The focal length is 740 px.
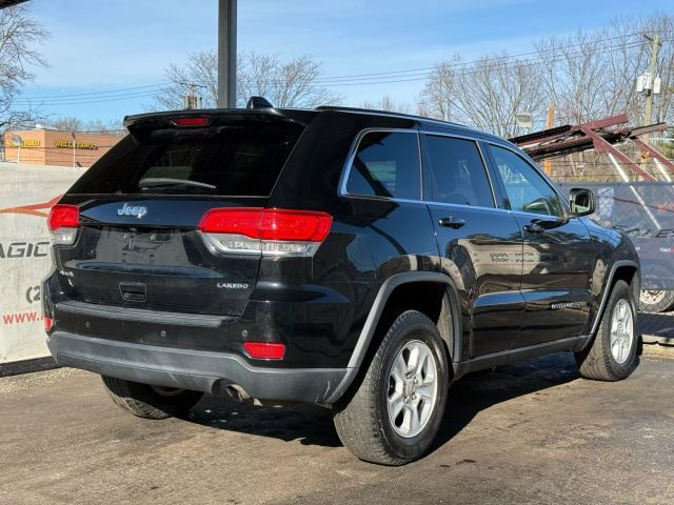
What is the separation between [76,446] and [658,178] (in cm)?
1427

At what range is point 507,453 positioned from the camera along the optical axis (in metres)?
4.51

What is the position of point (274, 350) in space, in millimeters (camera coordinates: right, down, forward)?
(-297, 467, 3518)

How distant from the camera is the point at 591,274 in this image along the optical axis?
601 centimetres

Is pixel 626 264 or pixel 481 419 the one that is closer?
pixel 481 419

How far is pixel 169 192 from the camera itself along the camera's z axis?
3.93 m

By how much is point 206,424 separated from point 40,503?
5.01ft

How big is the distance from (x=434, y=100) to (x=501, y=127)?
492 cm

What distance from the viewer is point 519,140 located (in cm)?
1325

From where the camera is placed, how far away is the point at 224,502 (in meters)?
3.73

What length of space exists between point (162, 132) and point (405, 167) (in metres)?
1.46

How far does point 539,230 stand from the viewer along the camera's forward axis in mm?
5398

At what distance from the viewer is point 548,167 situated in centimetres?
2198

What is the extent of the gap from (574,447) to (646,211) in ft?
18.2

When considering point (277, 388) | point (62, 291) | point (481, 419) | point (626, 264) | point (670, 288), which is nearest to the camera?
point (277, 388)

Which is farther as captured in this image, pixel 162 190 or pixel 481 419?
pixel 481 419

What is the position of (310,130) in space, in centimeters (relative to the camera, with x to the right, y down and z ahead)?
(-14, -64, 389)

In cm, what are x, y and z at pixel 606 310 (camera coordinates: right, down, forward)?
(232, 50, 639)

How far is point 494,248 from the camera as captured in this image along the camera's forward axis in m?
4.86

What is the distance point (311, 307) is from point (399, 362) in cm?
88

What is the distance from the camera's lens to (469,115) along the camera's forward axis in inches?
1809

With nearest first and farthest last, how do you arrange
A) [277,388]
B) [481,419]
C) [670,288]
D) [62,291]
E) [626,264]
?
[277,388]
[62,291]
[481,419]
[626,264]
[670,288]
